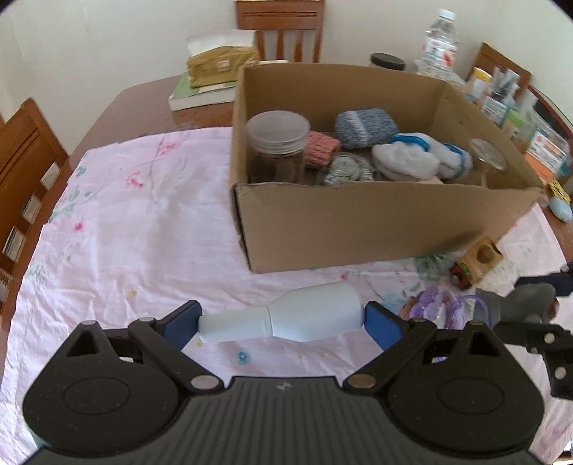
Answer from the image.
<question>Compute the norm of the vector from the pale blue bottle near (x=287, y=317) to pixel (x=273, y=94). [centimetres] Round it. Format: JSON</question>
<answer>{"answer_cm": 28}</answer>
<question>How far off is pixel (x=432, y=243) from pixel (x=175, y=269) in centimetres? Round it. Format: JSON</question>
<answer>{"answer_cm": 24}</answer>
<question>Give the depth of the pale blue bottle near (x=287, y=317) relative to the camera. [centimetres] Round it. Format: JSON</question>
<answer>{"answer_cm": 13}</answer>
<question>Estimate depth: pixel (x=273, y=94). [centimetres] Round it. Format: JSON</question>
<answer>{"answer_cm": 30}</answer>
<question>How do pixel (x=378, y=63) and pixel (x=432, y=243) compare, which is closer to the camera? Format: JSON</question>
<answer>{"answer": "pixel (x=432, y=243)"}</answer>
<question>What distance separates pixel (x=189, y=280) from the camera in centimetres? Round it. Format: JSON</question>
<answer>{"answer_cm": 23}</answer>
